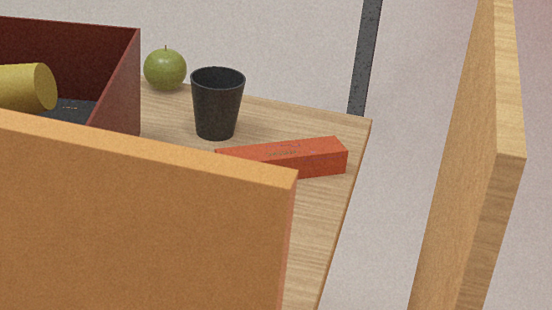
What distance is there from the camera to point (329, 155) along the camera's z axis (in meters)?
1.060

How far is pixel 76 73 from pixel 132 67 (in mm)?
117

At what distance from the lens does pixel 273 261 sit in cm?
40.4

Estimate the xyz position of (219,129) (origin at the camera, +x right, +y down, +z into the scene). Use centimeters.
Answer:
(-8.5, -3.8, 112.1)

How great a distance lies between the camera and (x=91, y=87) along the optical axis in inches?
43.16

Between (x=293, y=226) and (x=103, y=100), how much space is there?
29.1 cm

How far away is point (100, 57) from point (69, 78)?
2.38 inches

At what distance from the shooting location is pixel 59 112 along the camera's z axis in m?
1.020

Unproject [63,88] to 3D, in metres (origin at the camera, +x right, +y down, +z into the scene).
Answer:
(-0.315, -0.098, 1.099)

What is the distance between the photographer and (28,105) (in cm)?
88.5

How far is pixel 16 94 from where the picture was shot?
2.876ft

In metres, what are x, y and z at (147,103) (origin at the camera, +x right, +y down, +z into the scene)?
(-0.212, -0.085, 1.224)

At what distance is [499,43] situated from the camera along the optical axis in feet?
2.322

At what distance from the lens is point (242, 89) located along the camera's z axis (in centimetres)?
110.5

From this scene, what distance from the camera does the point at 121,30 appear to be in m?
1.050
